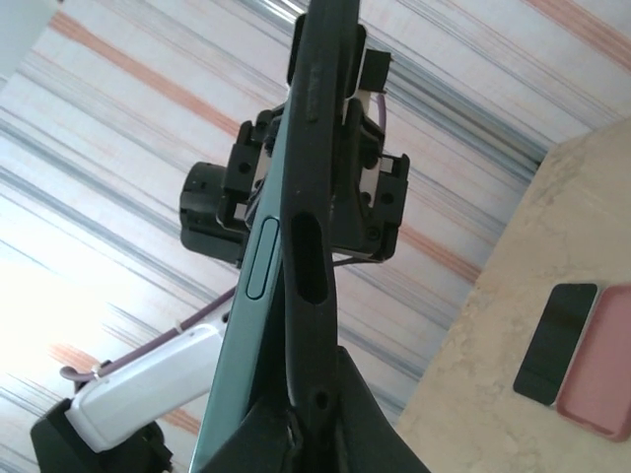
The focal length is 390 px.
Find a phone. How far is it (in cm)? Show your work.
Location: (570, 303)
Edge pixels: (531, 398), (577, 284)
Span in pixels = sqrt((577 - 531)^2 + (398 - 284)^2) = 123 px
Real span: about 14.4 cm
Depth = focal length * real span / span in pixels = 390 * 14.4 / 123 = 45.7 cm
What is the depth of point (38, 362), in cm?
71.7
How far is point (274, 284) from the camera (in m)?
0.08
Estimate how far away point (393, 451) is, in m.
0.06
